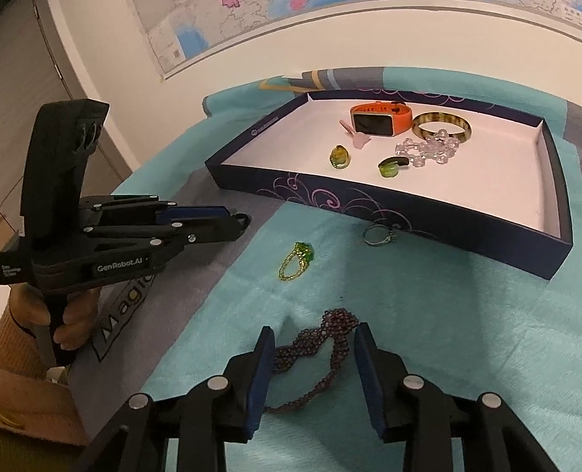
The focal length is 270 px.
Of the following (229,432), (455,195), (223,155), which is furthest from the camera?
(223,155)

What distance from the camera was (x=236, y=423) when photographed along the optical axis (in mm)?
60

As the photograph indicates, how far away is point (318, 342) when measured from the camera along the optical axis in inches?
4.97

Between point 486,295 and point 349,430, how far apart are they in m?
0.097

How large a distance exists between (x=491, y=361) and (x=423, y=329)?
39 mm

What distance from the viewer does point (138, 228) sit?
0.143 meters

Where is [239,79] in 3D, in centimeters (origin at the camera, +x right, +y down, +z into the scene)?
(-11.4, -33.6, 49.6)

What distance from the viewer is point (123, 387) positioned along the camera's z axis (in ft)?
0.462

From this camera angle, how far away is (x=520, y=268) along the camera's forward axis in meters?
0.110

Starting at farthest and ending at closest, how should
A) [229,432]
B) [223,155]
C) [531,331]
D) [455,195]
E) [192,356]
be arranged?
[223,155], [455,195], [192,356], [531,331], [229,432]

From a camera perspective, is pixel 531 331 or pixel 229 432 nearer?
pixel 229 432

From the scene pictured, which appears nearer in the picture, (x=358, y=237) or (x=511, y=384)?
(x=511, y=384)

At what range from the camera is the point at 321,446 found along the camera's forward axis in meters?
0.089

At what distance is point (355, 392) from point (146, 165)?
0.514 m

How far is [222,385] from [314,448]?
0.190ft

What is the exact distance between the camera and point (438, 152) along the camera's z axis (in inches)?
7.51

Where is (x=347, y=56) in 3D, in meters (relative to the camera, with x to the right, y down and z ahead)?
(0.079, -0.278, 0.339)

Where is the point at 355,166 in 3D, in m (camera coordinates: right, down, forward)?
(0.055, -0.061, 0.222)

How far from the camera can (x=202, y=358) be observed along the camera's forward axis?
0.140 m

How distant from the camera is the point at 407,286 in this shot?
0.132m

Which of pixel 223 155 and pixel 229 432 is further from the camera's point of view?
pixel 223 155

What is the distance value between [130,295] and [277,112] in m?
0.262

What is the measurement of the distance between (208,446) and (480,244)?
15.3cm
